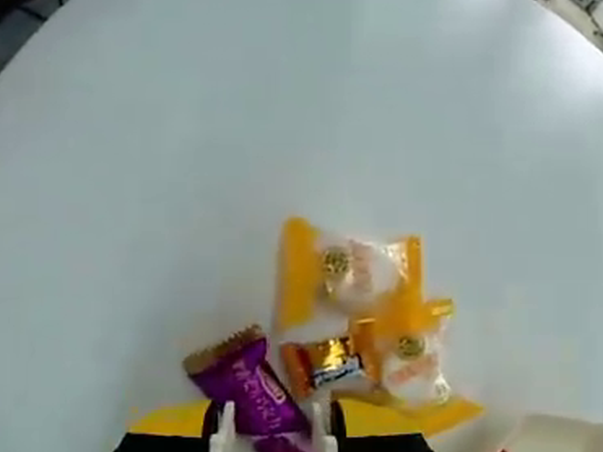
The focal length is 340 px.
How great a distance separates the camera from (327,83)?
0.698ft

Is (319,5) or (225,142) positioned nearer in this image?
(225,142)

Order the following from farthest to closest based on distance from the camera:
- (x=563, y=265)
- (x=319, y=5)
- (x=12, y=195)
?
(x=319, y=5) → (x=563, y=265) → (x=12, y=195)

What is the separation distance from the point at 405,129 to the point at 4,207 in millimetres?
260

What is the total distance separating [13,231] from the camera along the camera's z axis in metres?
0.150

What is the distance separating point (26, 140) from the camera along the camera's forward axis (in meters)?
0.171

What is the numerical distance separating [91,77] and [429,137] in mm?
235

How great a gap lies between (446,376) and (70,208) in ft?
0.735

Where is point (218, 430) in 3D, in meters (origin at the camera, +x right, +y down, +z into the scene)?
(-0.023, 0.059, 0.084)

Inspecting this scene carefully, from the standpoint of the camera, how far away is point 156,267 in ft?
0.517

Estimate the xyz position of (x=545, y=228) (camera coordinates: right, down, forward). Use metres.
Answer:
(0.176, 0.000, 0.202)

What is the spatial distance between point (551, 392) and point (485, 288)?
94 millimetres

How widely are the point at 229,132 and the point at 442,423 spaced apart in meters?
0.190

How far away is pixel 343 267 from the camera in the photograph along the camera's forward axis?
0.483ft

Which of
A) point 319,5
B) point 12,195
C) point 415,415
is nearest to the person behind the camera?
point 415,415

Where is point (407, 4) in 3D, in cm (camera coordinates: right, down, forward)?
(10.5, -21.2, 26.9)

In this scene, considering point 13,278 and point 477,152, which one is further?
point 477,152

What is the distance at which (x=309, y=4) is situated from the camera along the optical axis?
9.66 inches

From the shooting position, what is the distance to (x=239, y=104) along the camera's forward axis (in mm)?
197

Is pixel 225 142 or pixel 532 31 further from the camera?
pixel 532 31

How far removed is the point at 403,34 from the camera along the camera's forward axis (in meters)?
0.247

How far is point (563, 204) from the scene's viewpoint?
21.4 cm

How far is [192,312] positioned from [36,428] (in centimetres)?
11.4
